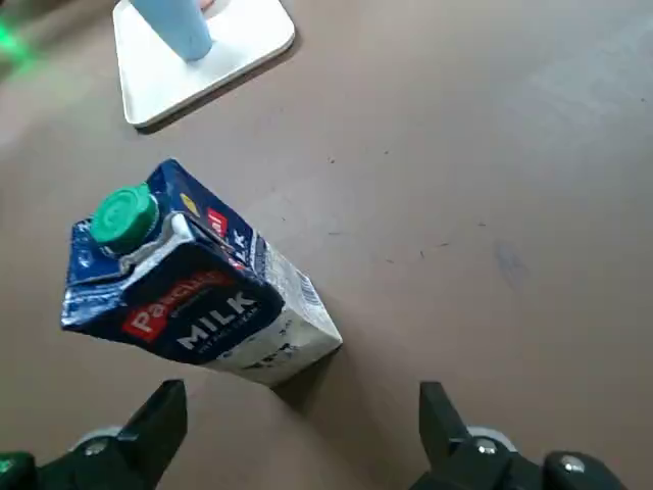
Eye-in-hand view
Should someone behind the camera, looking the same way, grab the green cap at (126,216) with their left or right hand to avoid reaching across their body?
Left
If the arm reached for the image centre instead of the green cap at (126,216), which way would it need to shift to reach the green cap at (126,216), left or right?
Left
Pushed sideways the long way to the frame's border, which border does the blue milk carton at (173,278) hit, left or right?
Right
